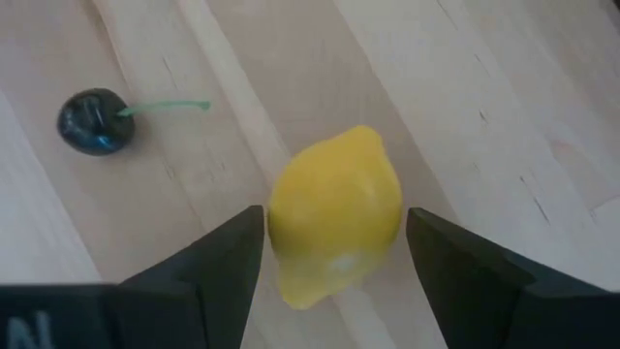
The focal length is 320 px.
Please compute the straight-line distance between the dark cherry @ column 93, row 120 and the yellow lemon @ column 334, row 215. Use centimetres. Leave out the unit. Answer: 9.6
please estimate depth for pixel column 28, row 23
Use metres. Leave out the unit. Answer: 0.131
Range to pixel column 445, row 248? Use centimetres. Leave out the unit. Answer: 8.3
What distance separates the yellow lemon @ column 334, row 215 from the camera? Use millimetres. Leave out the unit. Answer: 95
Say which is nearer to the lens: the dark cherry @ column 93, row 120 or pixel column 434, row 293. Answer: pixel column 434, row 293
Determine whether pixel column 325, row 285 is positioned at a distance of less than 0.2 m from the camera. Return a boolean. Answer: true
